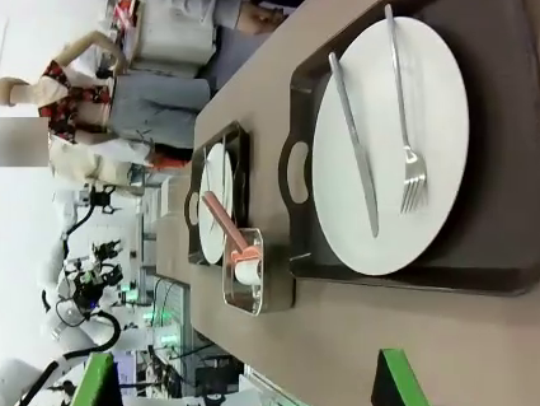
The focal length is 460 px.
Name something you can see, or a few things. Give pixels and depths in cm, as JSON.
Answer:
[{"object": "pan", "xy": [268, 289], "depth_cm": 62.2}, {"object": "plate", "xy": [433, 93], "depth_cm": 38.9}]

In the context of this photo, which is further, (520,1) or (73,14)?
(73,14)

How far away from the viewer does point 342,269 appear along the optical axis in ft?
1.741

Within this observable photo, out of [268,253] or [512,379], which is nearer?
[512,379]

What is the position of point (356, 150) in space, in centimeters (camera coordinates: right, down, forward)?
(9.5, -5.8, 50.2)

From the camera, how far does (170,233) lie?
97.25 inches

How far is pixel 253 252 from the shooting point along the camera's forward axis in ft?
2.242

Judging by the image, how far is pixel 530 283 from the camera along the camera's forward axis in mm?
278

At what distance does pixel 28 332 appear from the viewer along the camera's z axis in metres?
4.231

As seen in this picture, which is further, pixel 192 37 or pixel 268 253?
pixel 192 37

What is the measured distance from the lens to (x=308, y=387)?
59.3 cm

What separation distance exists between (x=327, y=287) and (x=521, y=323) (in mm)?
295

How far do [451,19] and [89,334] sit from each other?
1.224 metres

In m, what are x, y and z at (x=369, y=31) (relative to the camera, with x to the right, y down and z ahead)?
(0.107, -0.187, 0.470)

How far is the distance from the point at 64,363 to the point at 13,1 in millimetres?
4899

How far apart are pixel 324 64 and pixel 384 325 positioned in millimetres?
324

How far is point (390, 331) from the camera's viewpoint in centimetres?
44.5

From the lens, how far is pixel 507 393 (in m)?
0.299
